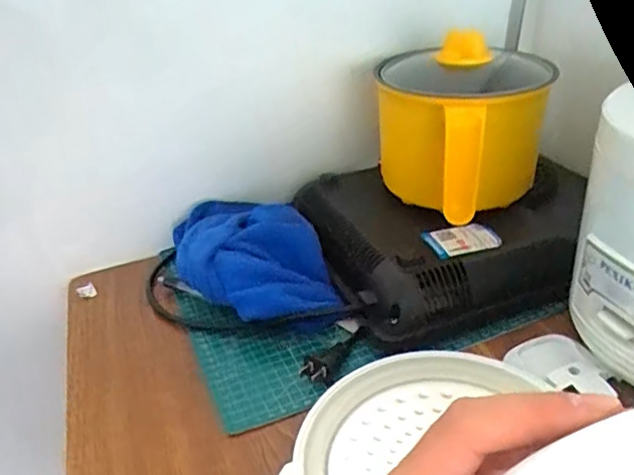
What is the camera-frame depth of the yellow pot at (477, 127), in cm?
58.7
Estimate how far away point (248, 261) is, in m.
0.55
